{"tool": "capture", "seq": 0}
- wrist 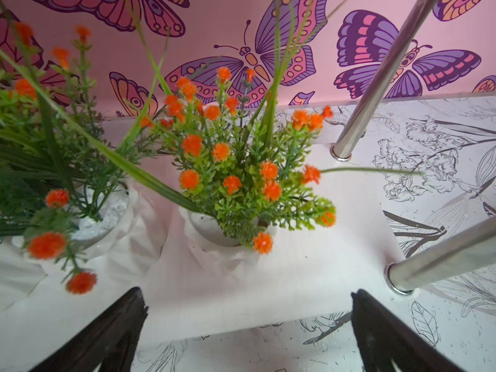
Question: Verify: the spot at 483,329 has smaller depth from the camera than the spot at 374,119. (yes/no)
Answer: yes

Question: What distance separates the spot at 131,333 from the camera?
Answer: about 8.5 cm

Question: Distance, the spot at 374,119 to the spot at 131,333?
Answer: about 51.7 cm

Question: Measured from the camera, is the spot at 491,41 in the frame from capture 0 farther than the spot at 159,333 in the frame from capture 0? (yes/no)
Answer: yes

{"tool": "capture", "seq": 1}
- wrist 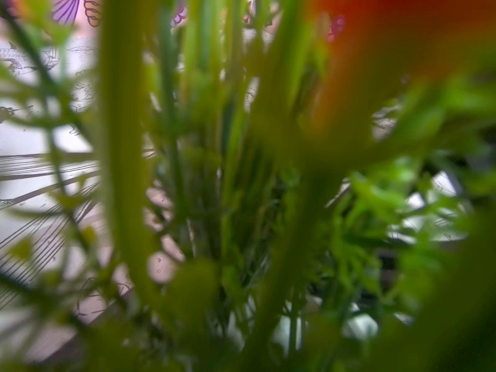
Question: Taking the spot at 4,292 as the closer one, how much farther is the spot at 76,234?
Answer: about 2.6 cm

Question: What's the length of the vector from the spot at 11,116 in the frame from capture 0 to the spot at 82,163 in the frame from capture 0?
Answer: about 3.9 cm

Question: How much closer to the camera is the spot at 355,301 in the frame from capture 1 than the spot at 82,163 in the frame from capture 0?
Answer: 2.3 cm

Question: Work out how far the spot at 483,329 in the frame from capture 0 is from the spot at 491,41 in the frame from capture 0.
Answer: about 51.9 cm

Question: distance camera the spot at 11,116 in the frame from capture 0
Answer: about 9.8 cm

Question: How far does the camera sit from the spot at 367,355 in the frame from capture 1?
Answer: about 9.9 cm

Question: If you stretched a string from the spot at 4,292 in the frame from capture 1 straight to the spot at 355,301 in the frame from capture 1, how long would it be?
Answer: about 19.1 cm

